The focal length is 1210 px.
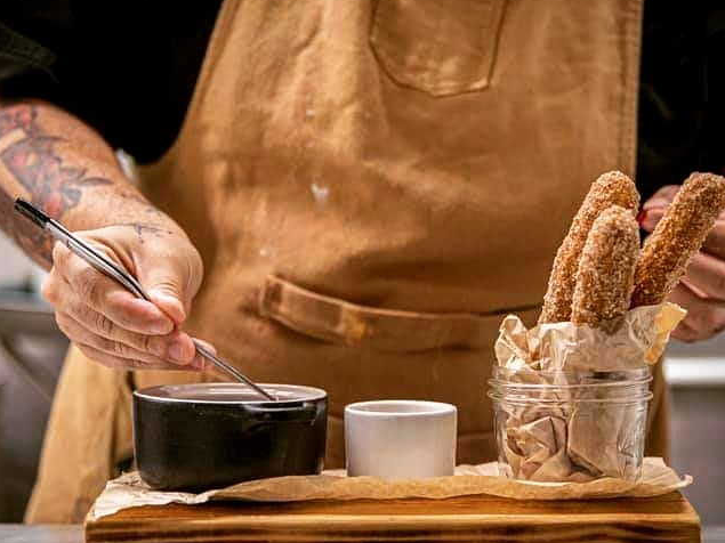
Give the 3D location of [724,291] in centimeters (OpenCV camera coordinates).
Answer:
(35, 2, 117)

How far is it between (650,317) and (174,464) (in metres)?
0.37

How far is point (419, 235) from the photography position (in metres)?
1.24

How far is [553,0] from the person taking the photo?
51.1 inches

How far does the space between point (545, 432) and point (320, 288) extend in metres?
0.42

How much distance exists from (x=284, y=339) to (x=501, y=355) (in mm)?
388

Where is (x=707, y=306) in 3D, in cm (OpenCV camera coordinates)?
(34, 3, 120)

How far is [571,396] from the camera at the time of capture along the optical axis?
873 mm

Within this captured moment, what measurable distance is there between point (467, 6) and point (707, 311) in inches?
15.9

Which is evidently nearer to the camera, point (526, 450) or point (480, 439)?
point (526, 450)

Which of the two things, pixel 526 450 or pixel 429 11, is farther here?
pixel 429 11

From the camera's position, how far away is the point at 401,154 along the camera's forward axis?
4.10 feet

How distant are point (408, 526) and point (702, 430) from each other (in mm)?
2093

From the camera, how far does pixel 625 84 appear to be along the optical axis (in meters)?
1.31

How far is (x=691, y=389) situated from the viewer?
109 inches

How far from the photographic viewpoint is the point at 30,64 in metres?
1.26

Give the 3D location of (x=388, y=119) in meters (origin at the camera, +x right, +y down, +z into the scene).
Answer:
(0.03, -0.16, 1.25)

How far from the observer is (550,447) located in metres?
0.89

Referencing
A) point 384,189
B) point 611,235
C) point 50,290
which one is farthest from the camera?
point 384,189

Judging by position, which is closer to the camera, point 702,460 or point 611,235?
point 611,235

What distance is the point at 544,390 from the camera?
88 centimetres

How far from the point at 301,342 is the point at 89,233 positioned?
0.30 m

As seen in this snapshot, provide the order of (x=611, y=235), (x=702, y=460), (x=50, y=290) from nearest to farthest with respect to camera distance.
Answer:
(x=611, y=235)
(x=50, y=290)
(x=702, y=460)
